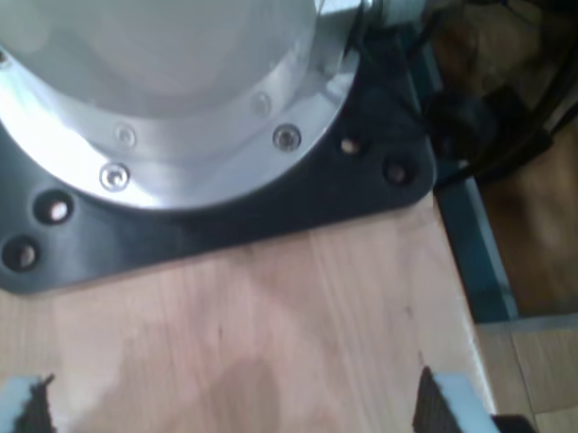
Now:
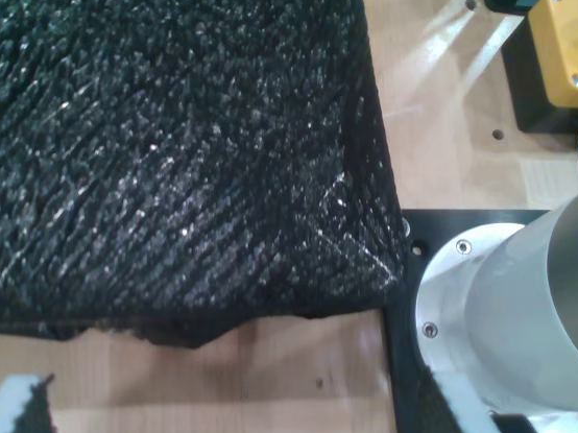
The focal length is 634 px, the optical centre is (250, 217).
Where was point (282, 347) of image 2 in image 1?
out of view
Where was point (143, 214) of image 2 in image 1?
out of view
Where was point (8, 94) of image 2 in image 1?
out of view
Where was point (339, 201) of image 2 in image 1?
out of view
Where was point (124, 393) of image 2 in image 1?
out of view
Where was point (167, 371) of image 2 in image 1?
out of view
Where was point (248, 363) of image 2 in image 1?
out of view
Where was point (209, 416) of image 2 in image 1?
out of view
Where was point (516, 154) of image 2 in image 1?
out of view
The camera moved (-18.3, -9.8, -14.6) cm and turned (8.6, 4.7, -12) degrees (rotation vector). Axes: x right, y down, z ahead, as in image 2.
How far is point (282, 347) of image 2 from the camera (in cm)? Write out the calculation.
Same point in image 1: out of view, so can't triangulate
Depth by eye: about 34.7 cm
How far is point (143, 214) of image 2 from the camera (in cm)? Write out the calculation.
Same point in image 1: out of view, so can't triangulate
Depth by eye: about 26.5 cm
